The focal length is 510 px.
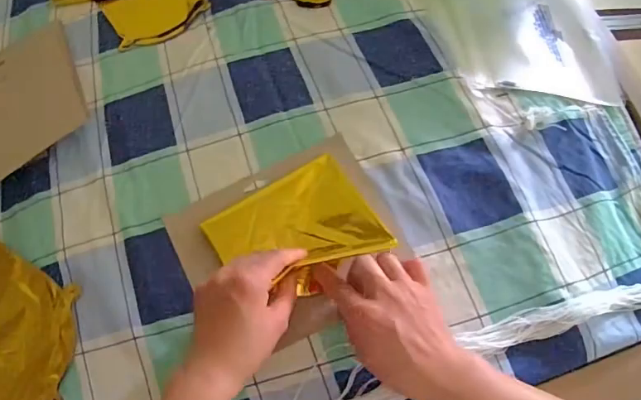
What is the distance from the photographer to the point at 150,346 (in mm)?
419

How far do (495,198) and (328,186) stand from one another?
161 mm

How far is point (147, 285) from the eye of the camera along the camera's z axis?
0.45m

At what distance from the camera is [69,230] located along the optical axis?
0.47 meters

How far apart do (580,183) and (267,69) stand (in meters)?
0.36

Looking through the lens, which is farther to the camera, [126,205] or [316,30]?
[316,30]

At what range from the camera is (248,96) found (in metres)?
0.53

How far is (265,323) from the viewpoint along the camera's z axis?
1.212 feet

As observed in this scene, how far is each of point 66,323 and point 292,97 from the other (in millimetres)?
321

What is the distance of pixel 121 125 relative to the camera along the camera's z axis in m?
0.52

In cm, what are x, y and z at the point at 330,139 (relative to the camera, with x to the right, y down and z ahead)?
(1.0, -6.0, 50.5)

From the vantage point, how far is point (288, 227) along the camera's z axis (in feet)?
1.51

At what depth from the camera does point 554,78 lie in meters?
0.55

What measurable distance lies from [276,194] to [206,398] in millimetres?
207

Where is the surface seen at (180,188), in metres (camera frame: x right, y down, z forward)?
(-0.135, -0.013, 0.487)

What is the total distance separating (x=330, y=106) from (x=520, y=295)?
0.860 ft

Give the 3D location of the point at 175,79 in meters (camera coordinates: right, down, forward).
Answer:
(-0.158, -0.138, 0.543)

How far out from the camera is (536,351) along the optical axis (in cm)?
40.5

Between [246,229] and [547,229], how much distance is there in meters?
0.29
